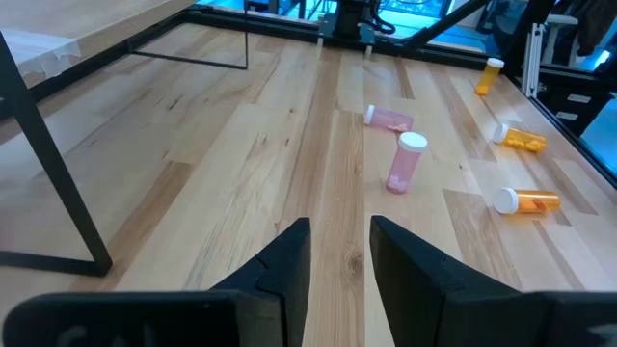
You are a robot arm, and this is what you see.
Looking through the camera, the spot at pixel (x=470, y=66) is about 69.2 cm away.
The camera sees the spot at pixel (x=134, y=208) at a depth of 27.0 cm.
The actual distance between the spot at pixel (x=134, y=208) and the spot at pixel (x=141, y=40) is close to 44.8 cm.
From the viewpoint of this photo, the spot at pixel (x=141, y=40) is 57.7 cm away.
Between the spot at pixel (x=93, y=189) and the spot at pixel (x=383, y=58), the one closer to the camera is the spot at pixel (x=93, y=189).
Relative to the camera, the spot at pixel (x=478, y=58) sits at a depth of 70.3 cm.
